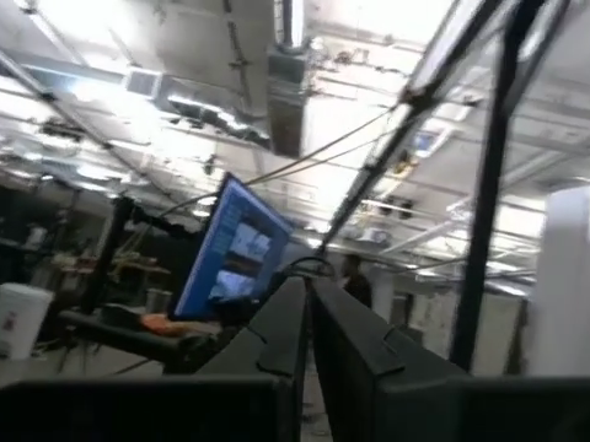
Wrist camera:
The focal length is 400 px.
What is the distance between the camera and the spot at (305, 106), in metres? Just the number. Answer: 3.201
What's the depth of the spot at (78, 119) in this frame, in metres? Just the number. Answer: 4.428
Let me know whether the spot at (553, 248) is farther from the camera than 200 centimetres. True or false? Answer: True
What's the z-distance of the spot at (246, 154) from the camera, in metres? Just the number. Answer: 4.671
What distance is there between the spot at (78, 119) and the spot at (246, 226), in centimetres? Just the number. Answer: 414.0
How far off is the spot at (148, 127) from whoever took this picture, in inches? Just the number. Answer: 178.5
